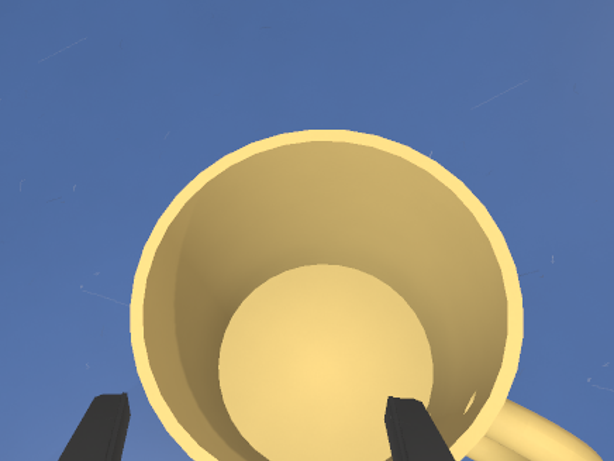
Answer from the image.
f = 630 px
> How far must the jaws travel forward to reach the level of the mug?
approx. 9.4cm
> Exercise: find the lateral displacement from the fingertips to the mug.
3.2cm right
